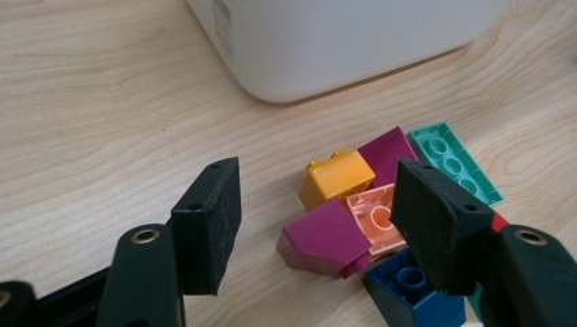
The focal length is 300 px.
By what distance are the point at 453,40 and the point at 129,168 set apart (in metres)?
0.260

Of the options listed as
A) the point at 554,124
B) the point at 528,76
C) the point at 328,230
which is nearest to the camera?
the point at 328,230

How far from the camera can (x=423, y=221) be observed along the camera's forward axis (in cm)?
8.4

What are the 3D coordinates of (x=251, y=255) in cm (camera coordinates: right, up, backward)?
(-2.0, -4.8, -15.5)

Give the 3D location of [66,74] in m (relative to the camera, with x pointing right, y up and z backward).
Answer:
(-0.150, 0.060, -0.197)

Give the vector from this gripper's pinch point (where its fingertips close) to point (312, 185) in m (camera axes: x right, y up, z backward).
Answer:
(0.003, -0.004, -0.040)

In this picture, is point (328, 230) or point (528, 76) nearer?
point (328, 230)

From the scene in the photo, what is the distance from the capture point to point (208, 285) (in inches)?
2.91

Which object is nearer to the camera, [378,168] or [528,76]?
[378,168]

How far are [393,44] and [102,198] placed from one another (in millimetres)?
203

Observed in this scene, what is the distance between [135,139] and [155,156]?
0.058ft

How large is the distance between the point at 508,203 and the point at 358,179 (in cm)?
12.1

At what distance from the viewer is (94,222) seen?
0.498 ft

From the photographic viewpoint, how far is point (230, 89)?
0.211 m

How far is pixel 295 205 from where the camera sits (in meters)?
0.174

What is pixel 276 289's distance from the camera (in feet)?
0.488

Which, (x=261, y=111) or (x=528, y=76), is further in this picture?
(x=528, y=76)

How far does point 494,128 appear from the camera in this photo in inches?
9.09

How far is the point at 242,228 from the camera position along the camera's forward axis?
0.162 meters

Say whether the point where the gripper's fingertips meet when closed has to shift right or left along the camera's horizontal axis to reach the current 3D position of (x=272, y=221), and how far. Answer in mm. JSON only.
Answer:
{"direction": "left", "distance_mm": 19}

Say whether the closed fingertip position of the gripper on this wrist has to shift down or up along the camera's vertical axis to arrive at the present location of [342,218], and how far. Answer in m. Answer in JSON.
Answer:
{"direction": "down", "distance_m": 0.018}

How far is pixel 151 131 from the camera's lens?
18.4cm

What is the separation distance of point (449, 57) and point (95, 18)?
0.301 metres

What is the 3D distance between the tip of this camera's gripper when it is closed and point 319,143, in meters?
0.088

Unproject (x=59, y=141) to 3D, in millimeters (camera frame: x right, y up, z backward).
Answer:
(-135, 14, -172)

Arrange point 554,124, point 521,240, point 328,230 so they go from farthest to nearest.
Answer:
point 554,124 > point 328,230 > point 521,240

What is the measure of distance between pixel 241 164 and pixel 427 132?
131 millimetres
